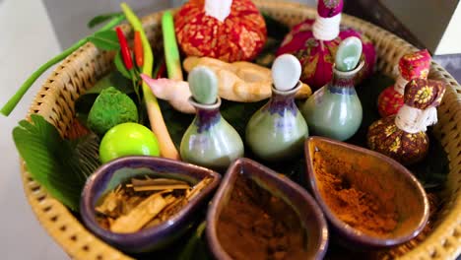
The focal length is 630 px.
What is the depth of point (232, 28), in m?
0.59
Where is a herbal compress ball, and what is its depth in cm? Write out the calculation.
Pixel: (409, 123)
Endpoints: (387, 155), (436, 81)
Span in pixels = √((436 − 387)² + (155 − 81)²) = 89 px
Physical span ≈ 7.0 cm
Distance from the camera = focal length × physical span ÷ span in pixels = 630 × 7.0 ÷ 89 = 49.6 cm
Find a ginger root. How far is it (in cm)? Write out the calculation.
Pixel: (228, 79)
Endpoints: (149, 85), (306, 85)
Span in pixels = 306 − 149 = 157 px
Physical span ≈ 13.7 cm
Distance from the camera = focal length × physical span ÷ span in pixels = 630 × 13.7 ÷ 157 = 55.0 cm
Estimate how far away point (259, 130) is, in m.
0.49
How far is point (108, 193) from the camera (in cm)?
45.5
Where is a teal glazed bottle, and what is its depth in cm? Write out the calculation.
Pixel: (279, 116)
Endpoints: (271, 161), (290, 54)
Span in pixels = √((290 − 271)² + (161 − 54)²) = 109 px
Physical span ≈ 8.3 cm
Distance from the camera = focal length × physical span ÷ span in pixels = 630 × 8.3 ÷ 109 = 48.0 cm
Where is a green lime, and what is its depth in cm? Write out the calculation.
Pixel: (128, 142)
Endpoints: (99, 146), (156, 139)
Span in pixels = √((156 − 99)² + (146 − 139)²) = 57 px
Physical span ≈ 4.4 cm
Distance from the camera = focal length × physical span ÷ span in pixels = 630 × 4.4 ÷ 57 = 48.6 cm
